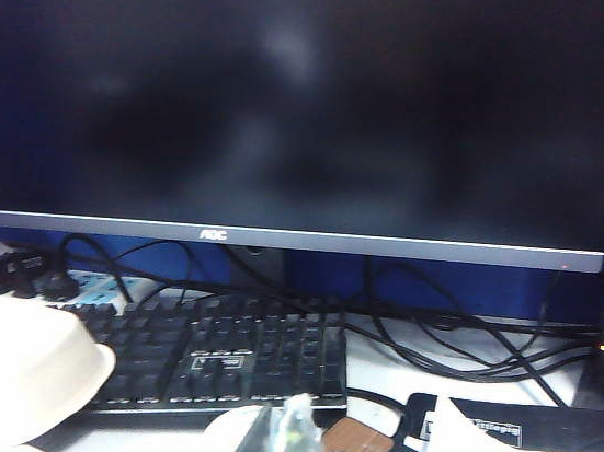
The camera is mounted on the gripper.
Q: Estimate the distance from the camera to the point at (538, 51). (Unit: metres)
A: 0.329 meters
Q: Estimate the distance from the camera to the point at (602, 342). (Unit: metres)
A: 0.389 meters
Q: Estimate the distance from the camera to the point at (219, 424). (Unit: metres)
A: 0.349 meters
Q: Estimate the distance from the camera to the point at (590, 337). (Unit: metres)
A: 0.497 meters
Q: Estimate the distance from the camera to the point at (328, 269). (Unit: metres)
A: 0.568 meters
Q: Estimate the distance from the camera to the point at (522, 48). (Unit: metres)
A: 0.331 meters
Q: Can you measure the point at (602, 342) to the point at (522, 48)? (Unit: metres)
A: 0.237 meters
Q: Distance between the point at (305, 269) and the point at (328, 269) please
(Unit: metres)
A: 0.027 meters
